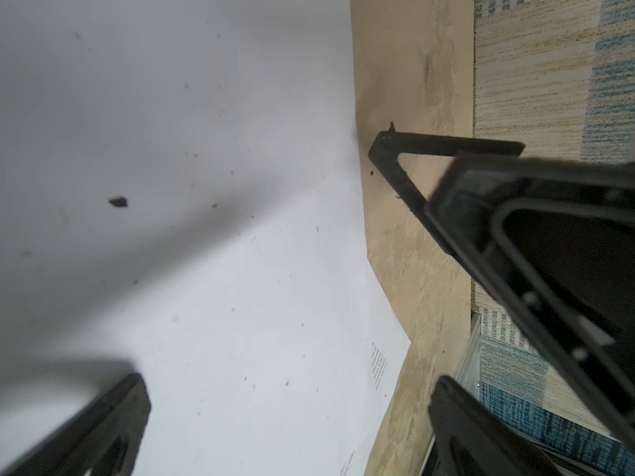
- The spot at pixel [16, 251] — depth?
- 6.1 centimeters or so.
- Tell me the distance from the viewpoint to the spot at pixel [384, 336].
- Somewhere near 22.1 centimeters.
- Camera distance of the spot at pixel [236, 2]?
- The camera is 9.2 centimeters from the spot at pixel [236, 2].
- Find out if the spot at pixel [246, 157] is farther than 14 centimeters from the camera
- No.
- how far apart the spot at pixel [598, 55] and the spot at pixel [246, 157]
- roughly 41.8 centimeters
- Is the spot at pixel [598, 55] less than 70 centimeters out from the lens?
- Yes.
